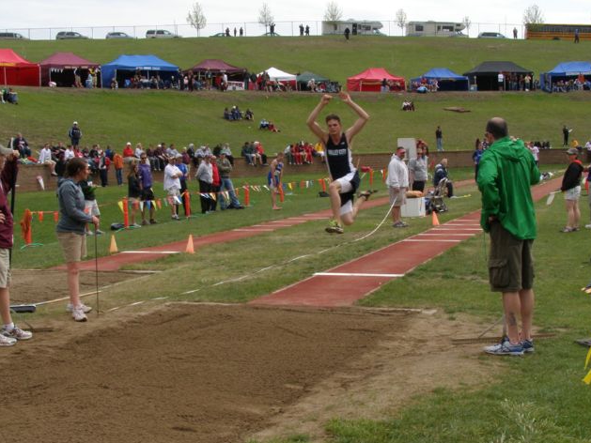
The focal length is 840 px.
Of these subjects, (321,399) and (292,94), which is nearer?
(321,399)

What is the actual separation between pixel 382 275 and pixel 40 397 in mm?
7205

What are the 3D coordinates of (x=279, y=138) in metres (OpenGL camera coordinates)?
(-1.02, 5.28, -53.68)

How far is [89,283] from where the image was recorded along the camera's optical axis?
13.9m

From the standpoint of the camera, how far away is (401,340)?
9.14m

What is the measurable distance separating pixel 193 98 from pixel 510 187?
179 feet

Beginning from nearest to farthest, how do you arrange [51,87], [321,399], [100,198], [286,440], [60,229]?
[286,440]
[321,399]
[60,229]
[100,198]
[51,87]

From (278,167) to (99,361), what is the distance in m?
22.7

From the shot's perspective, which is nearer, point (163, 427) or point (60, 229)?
point (163, 427)

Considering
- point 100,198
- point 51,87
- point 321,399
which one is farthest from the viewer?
point 51,87

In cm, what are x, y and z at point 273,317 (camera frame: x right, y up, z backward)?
(-26, -117, -1024)

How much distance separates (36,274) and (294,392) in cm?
918

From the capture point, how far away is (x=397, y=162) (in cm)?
2114

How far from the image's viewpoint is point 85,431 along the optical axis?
6192 millimetres

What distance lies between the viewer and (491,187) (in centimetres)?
794

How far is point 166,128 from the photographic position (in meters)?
51.8

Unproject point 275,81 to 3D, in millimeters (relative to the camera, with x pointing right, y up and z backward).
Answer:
(-1583, 11247, -67745)

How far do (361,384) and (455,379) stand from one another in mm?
822

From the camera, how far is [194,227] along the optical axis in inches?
938

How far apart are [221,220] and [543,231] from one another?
10.3 m

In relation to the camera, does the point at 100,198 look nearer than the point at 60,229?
No

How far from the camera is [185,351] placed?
8.64m

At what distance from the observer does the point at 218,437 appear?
6.07 meters
